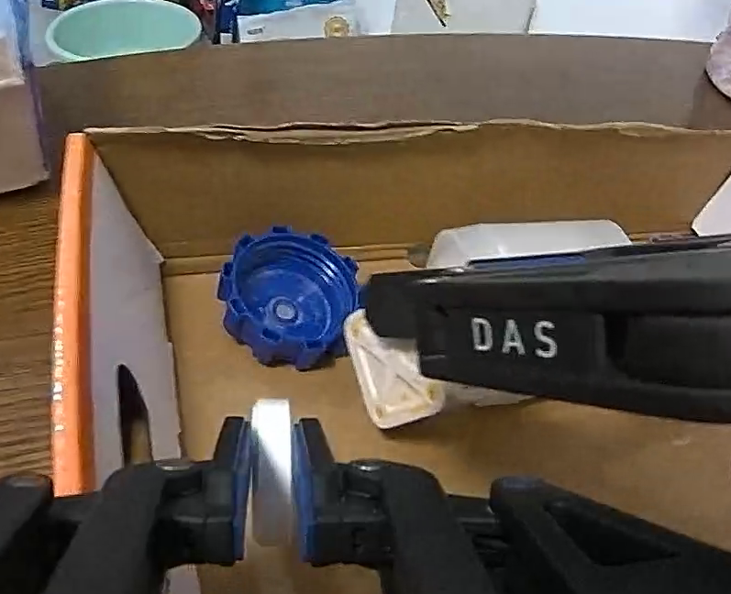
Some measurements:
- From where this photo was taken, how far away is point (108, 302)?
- 18.2 cm
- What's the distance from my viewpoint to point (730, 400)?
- 8.5 cm
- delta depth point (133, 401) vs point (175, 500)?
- 8.4 cm
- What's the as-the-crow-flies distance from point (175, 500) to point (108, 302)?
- 9.9 cm
